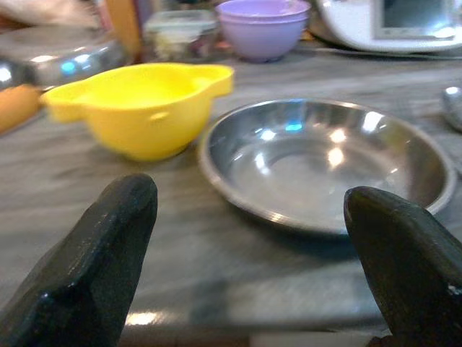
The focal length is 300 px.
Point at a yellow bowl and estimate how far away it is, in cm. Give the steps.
Position in the image: (145, 110)
Edges: (50, 111), (209, 111)
Size in pixels = 209 - 50 = 159 px
True size ≈ 12.0 cm
Depth = focal length * true size / size in pixels = 300 * 12.0 / 159 = 22.6 cm
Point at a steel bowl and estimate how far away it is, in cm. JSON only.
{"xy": [283, 159], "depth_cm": 24.5}
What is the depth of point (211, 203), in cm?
21.1
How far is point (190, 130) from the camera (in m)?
0.232
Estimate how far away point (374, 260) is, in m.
0.082
